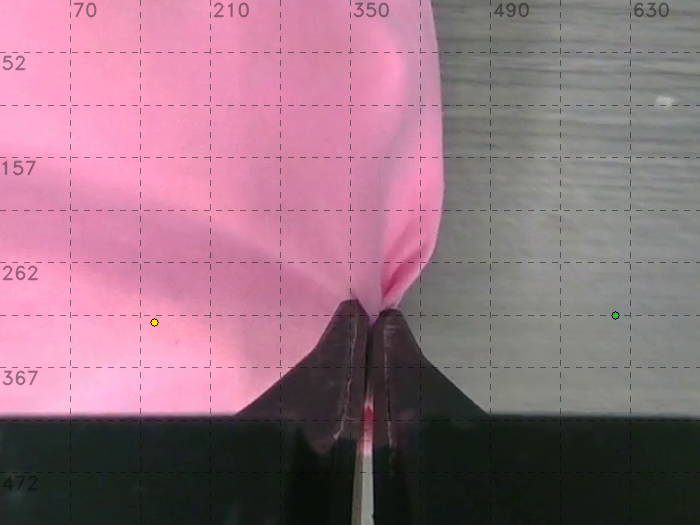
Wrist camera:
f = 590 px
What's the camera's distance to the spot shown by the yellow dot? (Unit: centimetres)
16.4 cm
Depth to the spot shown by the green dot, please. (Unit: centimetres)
16.5 cm
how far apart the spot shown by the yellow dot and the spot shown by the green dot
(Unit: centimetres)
13.1 cm
